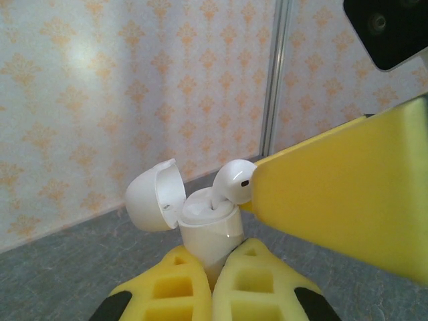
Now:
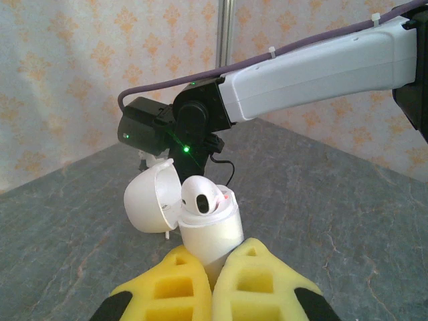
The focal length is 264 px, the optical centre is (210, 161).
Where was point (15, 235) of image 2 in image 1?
[73, 268]
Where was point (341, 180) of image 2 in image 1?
hidden
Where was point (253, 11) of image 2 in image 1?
[300, 77]
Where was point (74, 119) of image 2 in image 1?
[134, 166]
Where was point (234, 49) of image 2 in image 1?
[281, 108]
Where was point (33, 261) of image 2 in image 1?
[86, 296]
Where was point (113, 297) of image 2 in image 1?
on the gripper
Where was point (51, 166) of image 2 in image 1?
[109, 207]
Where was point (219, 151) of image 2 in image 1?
moved
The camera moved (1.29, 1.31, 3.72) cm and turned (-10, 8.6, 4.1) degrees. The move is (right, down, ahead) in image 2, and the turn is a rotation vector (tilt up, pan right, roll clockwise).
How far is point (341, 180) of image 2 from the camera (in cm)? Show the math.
Same point in image 1: hidden, so can't triangulate
Depth by eye ≈ 61.3 cm
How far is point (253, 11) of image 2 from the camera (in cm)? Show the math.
Same point in image 1: (300, 77)
Lens distortion: small
Without the rotation = (300, 77) rotated by (10, -8.6, -4.1) degrees = (255, 22)
Disparity in y = 22 − 11 = 11 px
Pixels from centre = 22 − 161 = -139 px
Depth = (focal length × move down − pixels from centre × move ahead) ÷ disparity = (264 × 1.31 − (-139) × 3.72) ÷ 11 = (345.84 − (-517.08)) ÷ 11 = 862.92 ÷ 11 = 78.4 cm
